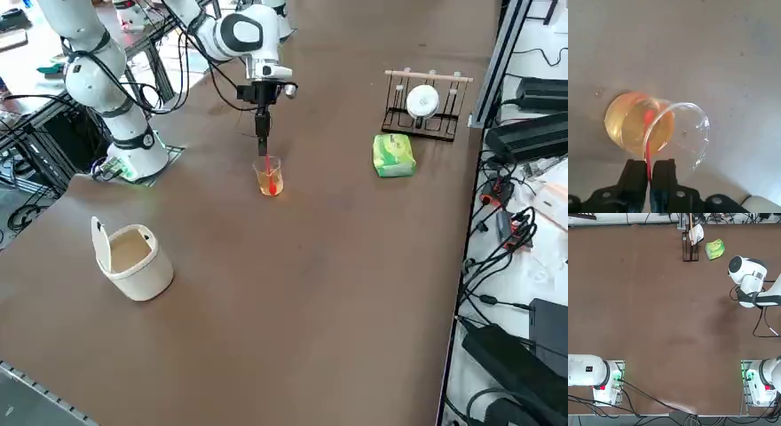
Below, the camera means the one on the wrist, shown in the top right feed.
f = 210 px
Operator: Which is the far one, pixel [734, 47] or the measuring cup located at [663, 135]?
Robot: pixel [734, 47]
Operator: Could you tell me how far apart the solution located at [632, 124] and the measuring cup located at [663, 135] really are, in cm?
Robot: 4.6 cm
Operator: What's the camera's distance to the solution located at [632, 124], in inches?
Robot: 8.4 in
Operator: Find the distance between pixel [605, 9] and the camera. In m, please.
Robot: 0.218 m
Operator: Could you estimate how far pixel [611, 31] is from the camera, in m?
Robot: 0.227 m
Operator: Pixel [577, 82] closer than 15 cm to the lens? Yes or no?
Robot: no
